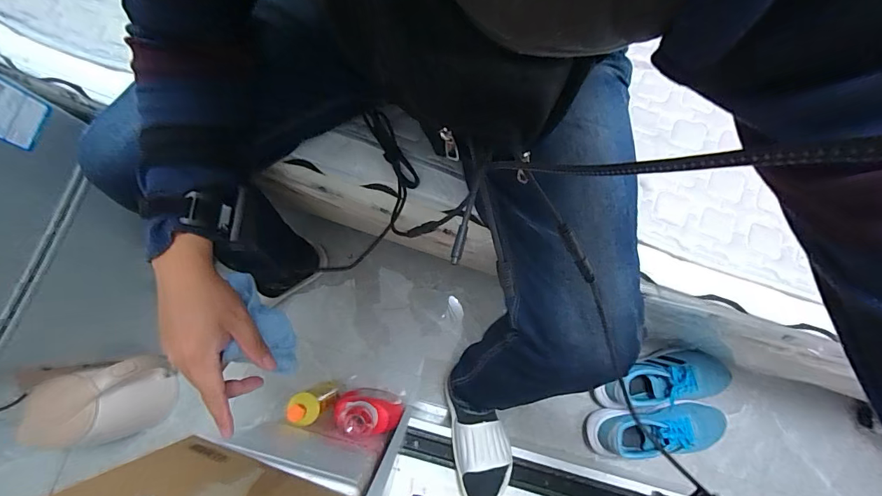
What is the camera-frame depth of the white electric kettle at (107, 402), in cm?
85.7
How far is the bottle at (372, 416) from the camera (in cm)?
86.1
